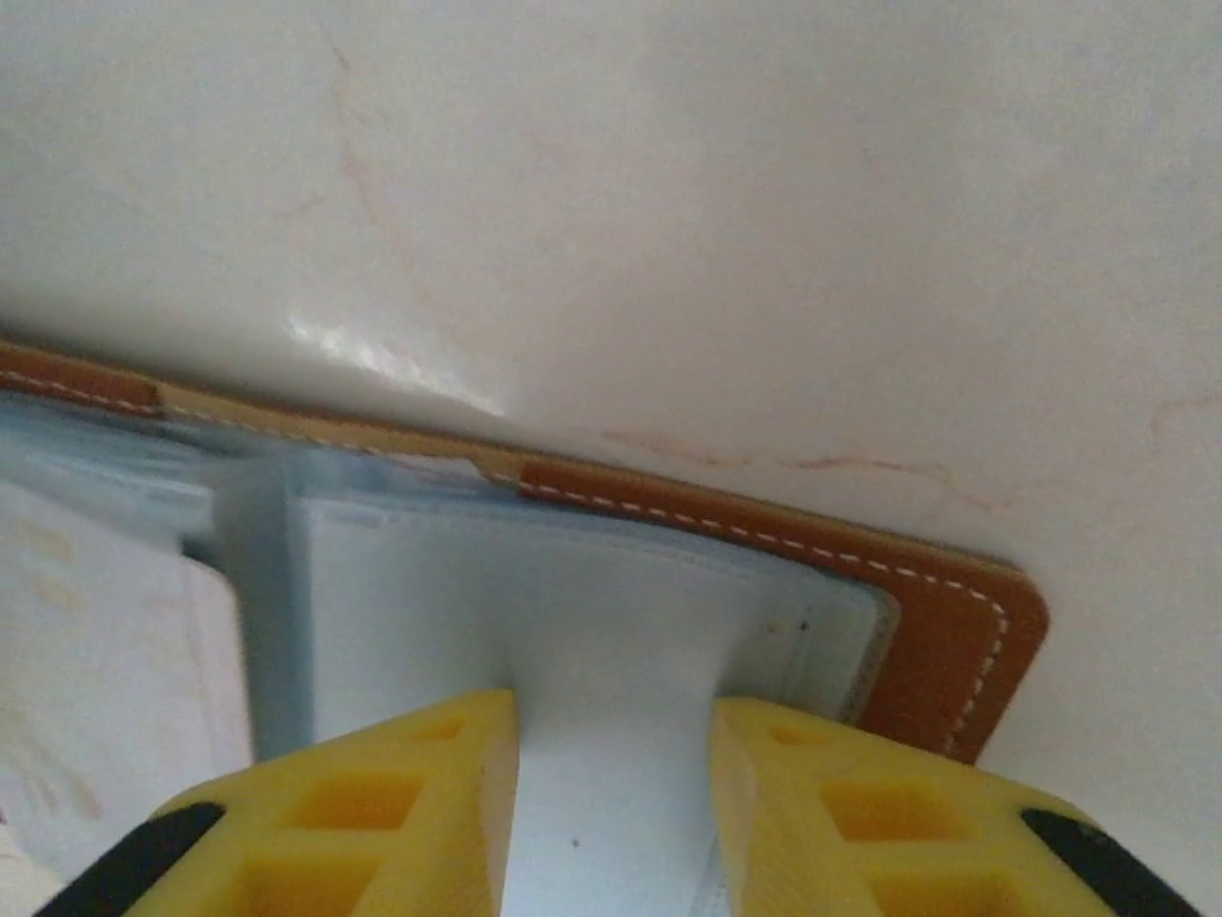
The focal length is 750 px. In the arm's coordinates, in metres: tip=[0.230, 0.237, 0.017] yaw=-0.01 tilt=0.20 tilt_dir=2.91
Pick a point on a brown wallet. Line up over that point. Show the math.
Brown wallet: at (974, 616)
Spot straight below the gripper: (619, 721)
Error right in the image ≈ 0.039 m
Error up in the image ≈ 0.020 m
Image right, in the arm's axes = (cos(yaw), sin(yaw)) = (cos(-0.01), sin(-0.01)) = (1.000, -0.010)
Image up, in the arm's axes = (-sin(yaw), cos(yaw)) = (0.010, 1.000)
Move = error right × image right + error up × image up = 0.039 × (1.000, -0.010) + 0.020 × (0.010, 1.000) = (0.039, 0.020) m
Target = tip + move = (0.230, 0.237) + (0.039, 0.020) = (0.269, 0.257) m
Distance to move = √(0.039² + 0.020²) = 0.044 m
Lined up before the move (within 0.02 m)? 0.044 ≥ 0.02, so no
